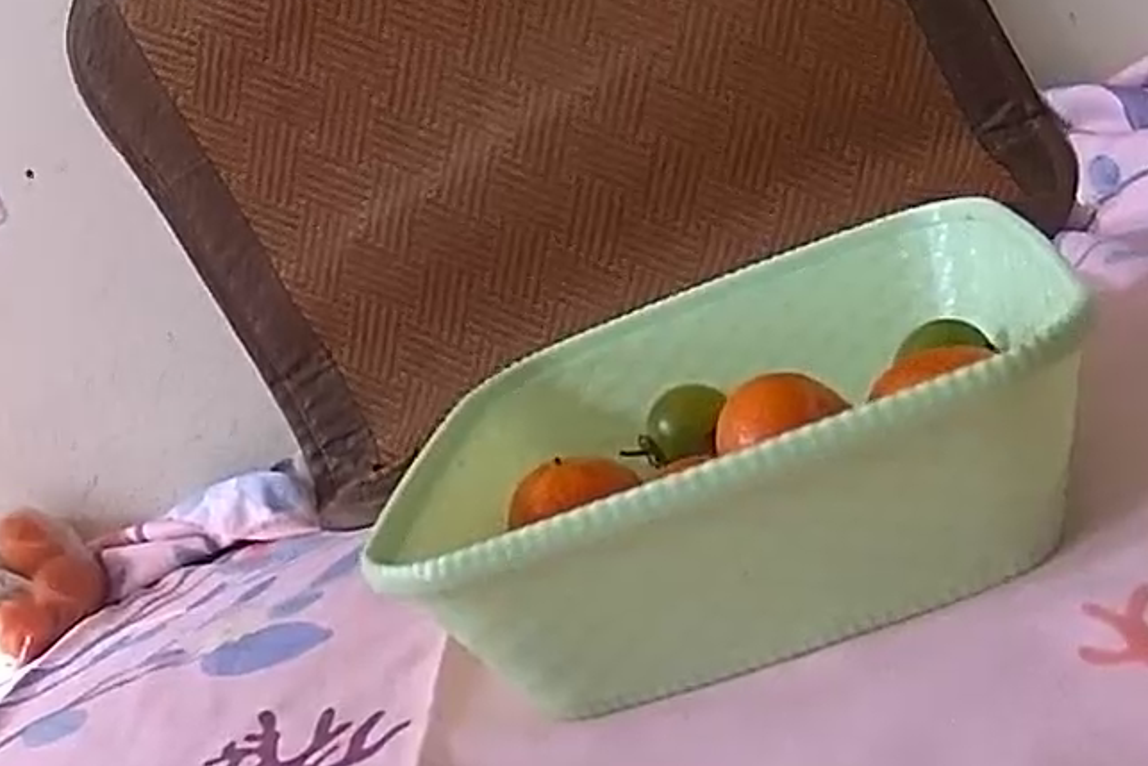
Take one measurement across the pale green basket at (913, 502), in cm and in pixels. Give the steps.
Physical size ~ 14.3 cm
Edge pixels: (400, 599), (1077, 351)
Size in the image = sqrt((1077 - 400)**2 + (599 - 351)**2) = 721 px
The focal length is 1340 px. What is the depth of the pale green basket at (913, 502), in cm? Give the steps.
Distance = focal length * physical size / size in the image = 1340 * 14.3 / 721 = 26.6 cm
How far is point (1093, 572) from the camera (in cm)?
25.8
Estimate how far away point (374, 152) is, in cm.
58.0
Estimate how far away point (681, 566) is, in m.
0.27
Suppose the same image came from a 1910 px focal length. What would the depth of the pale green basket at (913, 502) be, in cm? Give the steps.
Distance = focal length * physical size / size in the image = 1910 * 14.3 / 721 = 37.9 cm
